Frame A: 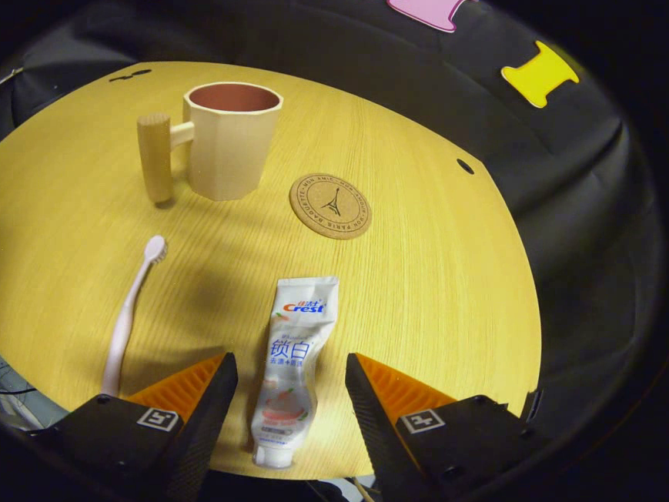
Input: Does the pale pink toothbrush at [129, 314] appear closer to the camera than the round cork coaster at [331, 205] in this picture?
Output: yes
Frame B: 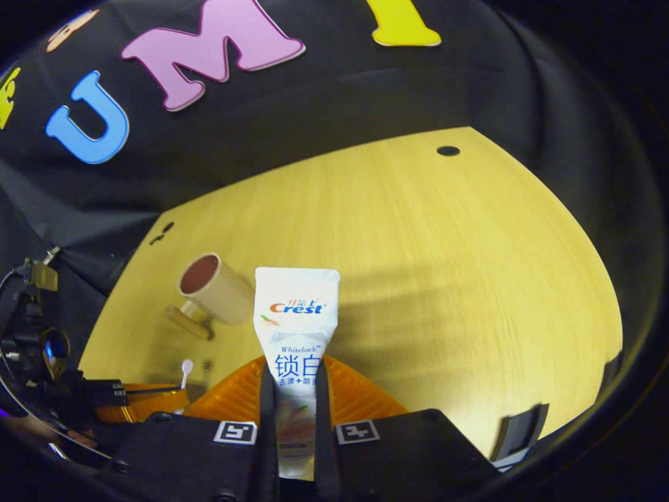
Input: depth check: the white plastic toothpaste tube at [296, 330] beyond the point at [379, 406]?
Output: yes
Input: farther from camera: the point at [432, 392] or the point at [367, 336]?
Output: the point at [367, 336]
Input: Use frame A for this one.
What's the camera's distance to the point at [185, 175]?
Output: 21.0 cm
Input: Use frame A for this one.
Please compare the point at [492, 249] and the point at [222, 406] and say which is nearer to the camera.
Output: the point at [222, 406]
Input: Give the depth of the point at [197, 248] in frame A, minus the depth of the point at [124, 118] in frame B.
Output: -19.6 cm
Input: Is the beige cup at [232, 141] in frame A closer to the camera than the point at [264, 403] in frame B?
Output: no
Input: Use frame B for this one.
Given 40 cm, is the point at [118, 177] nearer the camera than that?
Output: no
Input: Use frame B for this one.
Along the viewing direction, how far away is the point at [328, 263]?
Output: 37.6 cm
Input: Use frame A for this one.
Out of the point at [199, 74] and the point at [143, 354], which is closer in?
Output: the point at [143, 354]
